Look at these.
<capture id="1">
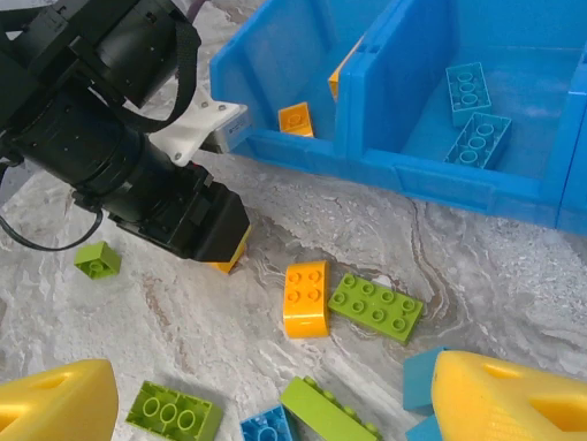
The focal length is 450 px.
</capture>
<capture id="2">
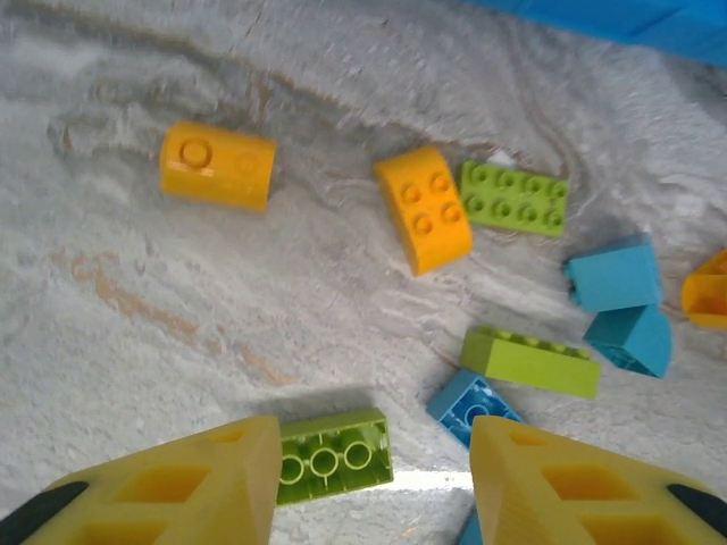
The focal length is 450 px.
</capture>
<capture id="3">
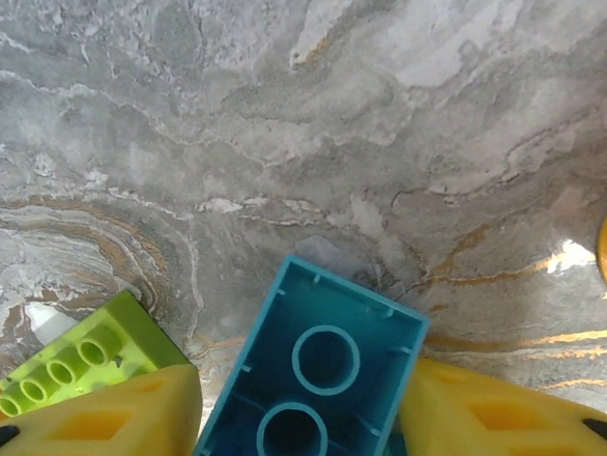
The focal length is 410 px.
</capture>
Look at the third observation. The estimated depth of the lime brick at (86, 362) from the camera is 4.0 inches.
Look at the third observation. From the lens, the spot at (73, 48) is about 3.3 inches away.
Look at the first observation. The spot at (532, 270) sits 12.8 inches from the camera.
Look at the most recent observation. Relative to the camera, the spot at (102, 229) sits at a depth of 4.0 inches.
